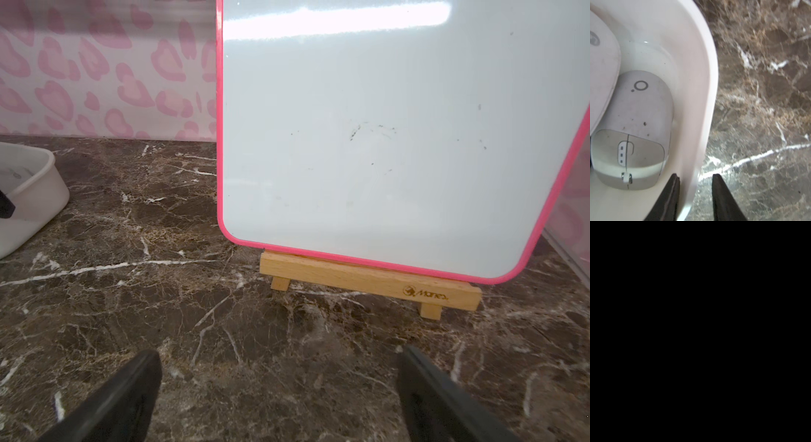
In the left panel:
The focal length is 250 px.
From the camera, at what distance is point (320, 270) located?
23.1 cm

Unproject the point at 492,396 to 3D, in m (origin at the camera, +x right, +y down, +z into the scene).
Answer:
(0.167, 0.140, 0.226)

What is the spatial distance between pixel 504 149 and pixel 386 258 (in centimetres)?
11.9

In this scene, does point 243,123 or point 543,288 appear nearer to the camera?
point 243,123

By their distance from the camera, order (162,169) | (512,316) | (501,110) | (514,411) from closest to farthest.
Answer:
(501,110), (514,411), (512,316), (162,169)

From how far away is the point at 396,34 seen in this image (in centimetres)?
18.9

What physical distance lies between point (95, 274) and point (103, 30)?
16.10 inches

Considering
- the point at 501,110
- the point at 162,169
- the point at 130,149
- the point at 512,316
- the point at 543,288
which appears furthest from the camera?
the point at 130,149

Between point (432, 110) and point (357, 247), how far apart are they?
121 millimetres

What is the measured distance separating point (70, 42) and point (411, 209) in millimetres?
618

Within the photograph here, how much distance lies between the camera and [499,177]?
0.21 m

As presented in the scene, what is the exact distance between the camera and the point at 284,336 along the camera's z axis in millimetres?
245

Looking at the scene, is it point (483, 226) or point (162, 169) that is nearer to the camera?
point (483, 226)

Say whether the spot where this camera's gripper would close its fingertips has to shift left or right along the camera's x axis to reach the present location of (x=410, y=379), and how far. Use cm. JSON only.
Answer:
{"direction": "right", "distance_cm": 4.6}

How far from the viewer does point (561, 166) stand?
205 millimetres

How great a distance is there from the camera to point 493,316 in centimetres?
27.6

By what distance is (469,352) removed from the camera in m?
0.25

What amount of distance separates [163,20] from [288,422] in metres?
0.56

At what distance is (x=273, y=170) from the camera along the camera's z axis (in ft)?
0.74

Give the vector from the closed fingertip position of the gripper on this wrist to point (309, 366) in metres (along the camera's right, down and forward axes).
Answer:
(0.021, 0.074, 0.134)

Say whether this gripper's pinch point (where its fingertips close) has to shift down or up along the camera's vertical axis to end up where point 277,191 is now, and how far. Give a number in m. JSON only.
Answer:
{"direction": "up", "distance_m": 0.077}

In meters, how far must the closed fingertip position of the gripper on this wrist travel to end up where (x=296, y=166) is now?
0.16

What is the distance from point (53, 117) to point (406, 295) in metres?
0.73

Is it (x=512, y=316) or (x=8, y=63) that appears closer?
(x=512, y=316)

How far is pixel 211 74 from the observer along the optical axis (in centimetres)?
45.6

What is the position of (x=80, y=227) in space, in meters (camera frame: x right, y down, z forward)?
(-0.302, 0.009, 0.322)

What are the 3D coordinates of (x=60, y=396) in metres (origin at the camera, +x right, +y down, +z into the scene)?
(-0.199, 0.140, 0.193)
